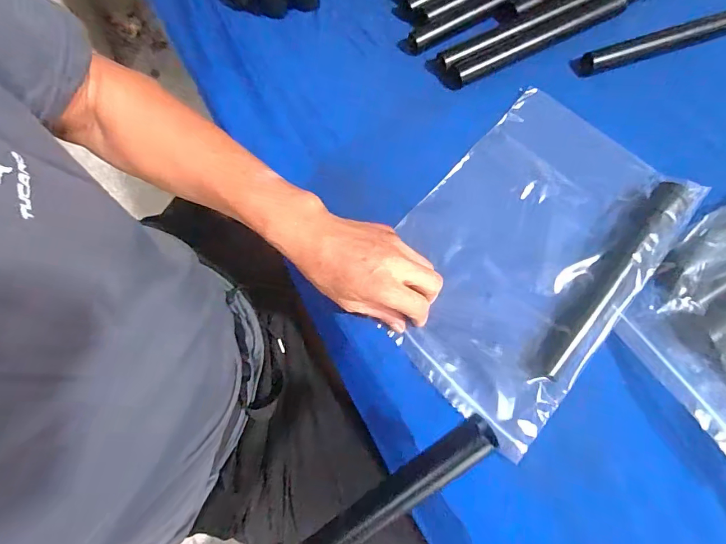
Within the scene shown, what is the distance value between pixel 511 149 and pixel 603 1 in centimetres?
21.9

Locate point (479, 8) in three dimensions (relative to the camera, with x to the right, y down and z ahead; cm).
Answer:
(13.9, -31.4, 47.8)

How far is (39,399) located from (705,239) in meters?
0.518

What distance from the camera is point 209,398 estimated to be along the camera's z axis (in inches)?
14.95

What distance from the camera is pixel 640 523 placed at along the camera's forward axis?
335mm

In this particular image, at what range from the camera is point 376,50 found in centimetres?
49.9

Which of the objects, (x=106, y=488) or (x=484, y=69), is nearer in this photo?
(x=106, y=488)

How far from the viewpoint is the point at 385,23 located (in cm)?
50.9

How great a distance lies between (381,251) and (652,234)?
262mm

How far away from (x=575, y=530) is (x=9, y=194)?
473 mm

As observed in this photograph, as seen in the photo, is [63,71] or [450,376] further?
[450,376]

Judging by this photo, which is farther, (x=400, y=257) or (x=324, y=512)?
(x=324, y=512)

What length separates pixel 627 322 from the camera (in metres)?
0.359

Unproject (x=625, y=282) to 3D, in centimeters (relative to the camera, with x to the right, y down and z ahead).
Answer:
(24.3, 1.0, 36.4)

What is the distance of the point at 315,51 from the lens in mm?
516

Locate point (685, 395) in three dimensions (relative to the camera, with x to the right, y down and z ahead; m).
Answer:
(0.271, 0.104, 0.326)

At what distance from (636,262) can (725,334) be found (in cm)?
9.2

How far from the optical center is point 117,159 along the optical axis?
37.2cm

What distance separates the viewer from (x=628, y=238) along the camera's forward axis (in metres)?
0.378

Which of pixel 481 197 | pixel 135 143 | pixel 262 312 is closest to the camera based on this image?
pixel 135 143

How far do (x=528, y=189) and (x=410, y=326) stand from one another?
0.194 metres

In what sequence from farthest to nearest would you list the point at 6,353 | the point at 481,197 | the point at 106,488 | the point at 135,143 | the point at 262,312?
the point at 262,312 > the point at 481,197 > the point at 135,143 > the point at 106,488 > the point at 6,353

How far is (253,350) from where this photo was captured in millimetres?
483
